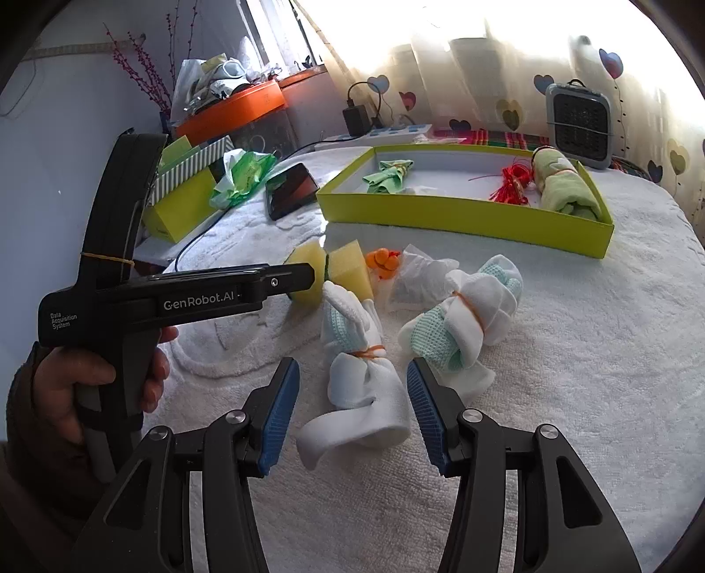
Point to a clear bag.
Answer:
(414, 277)

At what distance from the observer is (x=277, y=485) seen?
0.385 ft

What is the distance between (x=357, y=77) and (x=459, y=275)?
0.549 m

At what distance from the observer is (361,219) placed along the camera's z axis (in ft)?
0.840

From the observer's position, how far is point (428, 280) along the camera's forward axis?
0.163 metres

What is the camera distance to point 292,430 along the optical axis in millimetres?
140

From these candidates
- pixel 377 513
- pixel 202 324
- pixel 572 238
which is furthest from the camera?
pixel 202 324

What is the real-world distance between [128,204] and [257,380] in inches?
5.33

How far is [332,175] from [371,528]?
0.402m

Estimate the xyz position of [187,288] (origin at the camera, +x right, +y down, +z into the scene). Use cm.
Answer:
(-6.9, -0.3, 10.1)

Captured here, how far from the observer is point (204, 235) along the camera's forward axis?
1.297ft

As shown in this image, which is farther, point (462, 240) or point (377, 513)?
point (462, 240)

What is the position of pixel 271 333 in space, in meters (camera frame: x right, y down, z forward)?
(-0.060, 0.028, 0.198)

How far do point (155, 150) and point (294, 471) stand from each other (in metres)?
0.179

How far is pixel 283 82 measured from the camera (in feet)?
1.818

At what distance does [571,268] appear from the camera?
0.155 metres

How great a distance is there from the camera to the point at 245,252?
0.299 m
